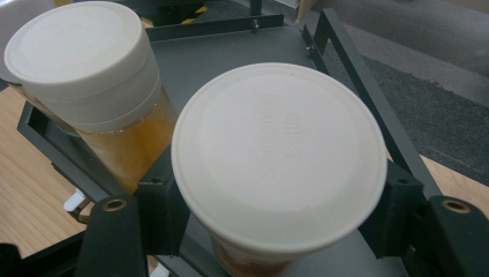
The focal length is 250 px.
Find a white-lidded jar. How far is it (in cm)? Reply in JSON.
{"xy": [80, 60], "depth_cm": 9.3}
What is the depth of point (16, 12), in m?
0.127
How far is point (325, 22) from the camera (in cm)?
23.5
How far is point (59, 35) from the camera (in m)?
0.101
